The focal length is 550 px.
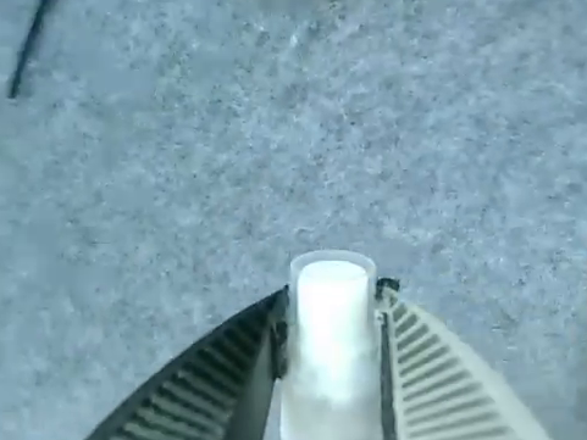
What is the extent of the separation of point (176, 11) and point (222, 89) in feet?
0.101

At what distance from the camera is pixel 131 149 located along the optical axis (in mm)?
226

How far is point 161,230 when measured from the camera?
9.39 inches

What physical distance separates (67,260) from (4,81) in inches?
3.20

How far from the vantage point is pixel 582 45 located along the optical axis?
17.4cm

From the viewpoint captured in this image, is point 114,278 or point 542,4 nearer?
point 542,4

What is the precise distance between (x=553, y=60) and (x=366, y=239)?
91 mm

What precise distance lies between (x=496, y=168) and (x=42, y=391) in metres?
0.255

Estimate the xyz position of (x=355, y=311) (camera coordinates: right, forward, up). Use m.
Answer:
(0.014, 0.124, -0.021)

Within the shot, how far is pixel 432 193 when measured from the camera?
0.671ft

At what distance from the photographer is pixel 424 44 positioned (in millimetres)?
184

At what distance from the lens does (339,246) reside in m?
0.222

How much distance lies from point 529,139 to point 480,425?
0.427ft

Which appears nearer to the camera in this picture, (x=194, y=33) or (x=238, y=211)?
(x=194, y=33)

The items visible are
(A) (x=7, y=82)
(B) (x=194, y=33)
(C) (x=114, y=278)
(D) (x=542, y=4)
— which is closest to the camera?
(D) (x=542, y=4)

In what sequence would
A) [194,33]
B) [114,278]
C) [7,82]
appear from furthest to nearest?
[114,278], [7,82], [194,33]

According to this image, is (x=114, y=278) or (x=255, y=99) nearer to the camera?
(x=255, y=99)

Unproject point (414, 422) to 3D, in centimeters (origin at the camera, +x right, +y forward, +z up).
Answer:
(2.0, 9.0, -3.3)

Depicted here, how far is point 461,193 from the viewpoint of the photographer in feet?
0.662

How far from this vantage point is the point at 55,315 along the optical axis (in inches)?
10.74

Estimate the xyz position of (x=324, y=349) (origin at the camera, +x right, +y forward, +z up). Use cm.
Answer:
(0.7, 12.5, -3.0)

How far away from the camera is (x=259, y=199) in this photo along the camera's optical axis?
0.728ft

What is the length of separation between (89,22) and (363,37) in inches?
3.98
